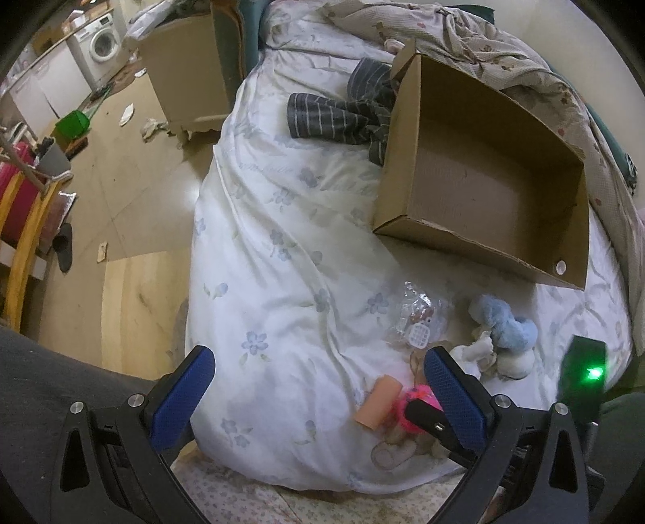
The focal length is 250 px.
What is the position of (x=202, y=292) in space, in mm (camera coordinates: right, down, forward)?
(-114, 17, 221)

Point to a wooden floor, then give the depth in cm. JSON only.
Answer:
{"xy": [143, 309], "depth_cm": 52.0}

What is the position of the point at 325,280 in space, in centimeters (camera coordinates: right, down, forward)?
(0.6, 0.6, 23.3)

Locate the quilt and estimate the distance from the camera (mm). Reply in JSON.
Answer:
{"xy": [283, 282], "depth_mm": 230}

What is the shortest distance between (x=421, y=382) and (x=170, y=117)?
1.10 metres

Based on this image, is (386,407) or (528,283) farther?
(528,283)

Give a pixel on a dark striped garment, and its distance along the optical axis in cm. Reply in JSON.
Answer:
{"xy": [342, 113], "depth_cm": 28.3}

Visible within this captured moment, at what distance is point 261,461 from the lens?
0.576 feet

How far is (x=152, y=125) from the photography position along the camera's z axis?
0.85 meters

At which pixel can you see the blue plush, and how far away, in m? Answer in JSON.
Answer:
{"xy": [504, 323], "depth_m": 0.188}

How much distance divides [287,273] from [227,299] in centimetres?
6.2

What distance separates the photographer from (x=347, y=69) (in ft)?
1.28

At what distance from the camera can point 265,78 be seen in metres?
0.35

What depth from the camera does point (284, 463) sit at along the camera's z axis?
6.96 inches

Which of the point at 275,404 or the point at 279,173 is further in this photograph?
the point at 279,173

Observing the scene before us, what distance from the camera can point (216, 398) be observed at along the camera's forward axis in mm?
190

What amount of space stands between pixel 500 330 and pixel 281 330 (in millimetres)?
211

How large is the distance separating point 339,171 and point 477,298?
0.692 ft

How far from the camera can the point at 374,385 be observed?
0.669ft

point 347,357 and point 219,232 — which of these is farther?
point 219,232

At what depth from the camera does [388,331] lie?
0.23 meters

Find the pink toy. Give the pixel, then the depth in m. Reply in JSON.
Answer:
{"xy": [401, 411], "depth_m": 0.177}

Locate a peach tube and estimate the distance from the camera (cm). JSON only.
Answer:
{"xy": [379, 401], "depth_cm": 18.7}
